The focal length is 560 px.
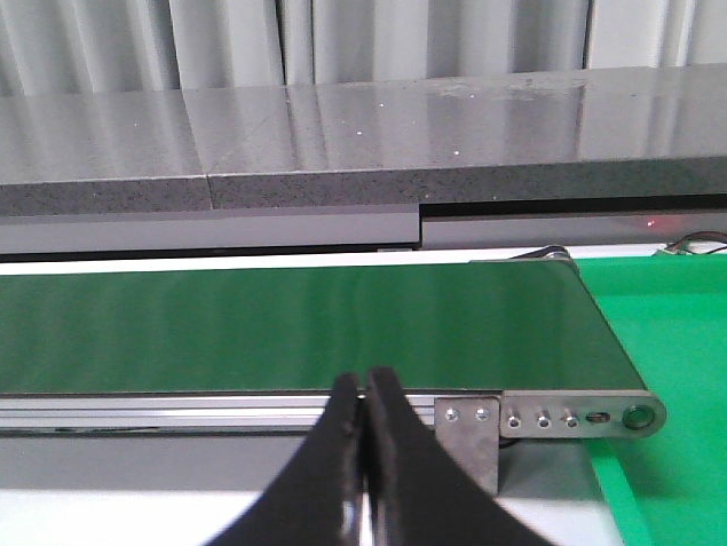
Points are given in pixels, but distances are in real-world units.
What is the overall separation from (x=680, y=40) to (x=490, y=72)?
0.357 meters

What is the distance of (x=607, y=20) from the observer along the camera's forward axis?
1084 millimetres

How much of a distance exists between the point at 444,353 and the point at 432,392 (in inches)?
1.35

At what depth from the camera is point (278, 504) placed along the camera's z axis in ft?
0.231

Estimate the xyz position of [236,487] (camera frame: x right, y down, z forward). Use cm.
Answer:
(-7.6, 12.7, 34.0)

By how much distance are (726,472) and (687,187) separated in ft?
1.076

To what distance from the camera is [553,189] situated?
0.569 meters

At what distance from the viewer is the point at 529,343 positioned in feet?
1.087

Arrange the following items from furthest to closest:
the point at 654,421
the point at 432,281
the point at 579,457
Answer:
the point at 432,281
the point at 579,457
the point at 654,421

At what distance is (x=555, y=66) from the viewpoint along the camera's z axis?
1.147 meters

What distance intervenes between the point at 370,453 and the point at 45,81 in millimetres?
1394

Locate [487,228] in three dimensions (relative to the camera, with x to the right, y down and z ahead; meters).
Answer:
(0.134, -0.048, 0.611)

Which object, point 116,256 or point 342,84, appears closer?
point 116,256

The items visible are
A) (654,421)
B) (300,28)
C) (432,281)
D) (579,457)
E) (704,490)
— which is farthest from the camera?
(300,28)

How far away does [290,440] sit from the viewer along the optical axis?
37.2cm

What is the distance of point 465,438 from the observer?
12.04 inches

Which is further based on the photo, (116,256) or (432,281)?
(116,256)

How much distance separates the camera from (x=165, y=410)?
312mm

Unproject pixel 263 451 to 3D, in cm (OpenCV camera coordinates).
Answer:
(-6.4, 11.4, 36.5)

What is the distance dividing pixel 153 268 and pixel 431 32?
2.525 feet

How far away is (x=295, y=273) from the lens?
43.0 centimetres

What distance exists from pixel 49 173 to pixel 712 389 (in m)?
0.661
